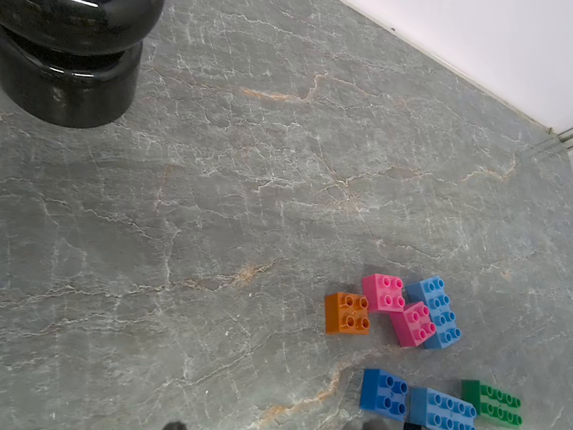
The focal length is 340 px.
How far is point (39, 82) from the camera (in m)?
0.205
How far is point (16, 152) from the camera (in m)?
0.222
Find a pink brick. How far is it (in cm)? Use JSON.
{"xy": [380, 286], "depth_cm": 31.6}
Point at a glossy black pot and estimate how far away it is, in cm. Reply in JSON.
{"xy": [68, 7], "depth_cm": 16.6}
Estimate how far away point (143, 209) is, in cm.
25.1
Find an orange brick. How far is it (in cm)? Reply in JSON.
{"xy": [346, 307], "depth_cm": 29.0}
